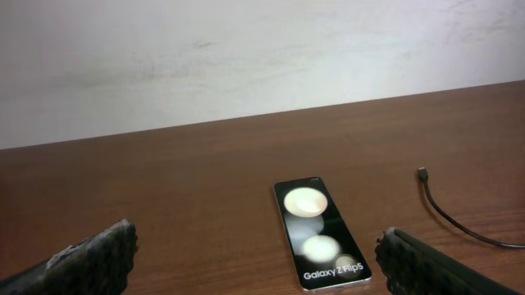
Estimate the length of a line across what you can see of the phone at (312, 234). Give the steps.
Physical size ~ 6.9 cm
Opposite edges: (289, 241), (345, 226)
Apparent size = sqrt((345 - 289)**2 + (241 - 226)**2) = 58 px
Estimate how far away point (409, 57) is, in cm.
59.8
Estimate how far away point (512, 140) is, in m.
0.434
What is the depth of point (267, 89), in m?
0.601
